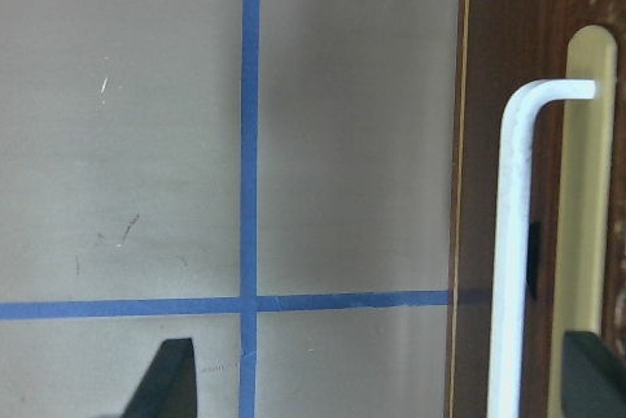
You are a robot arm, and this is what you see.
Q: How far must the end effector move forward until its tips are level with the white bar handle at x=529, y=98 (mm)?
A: 73 millimetres
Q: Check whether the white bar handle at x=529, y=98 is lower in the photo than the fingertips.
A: No
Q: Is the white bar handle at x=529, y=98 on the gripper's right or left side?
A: Right
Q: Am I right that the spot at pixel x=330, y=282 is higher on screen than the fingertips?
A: Yes
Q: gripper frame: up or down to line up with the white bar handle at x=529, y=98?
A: Up
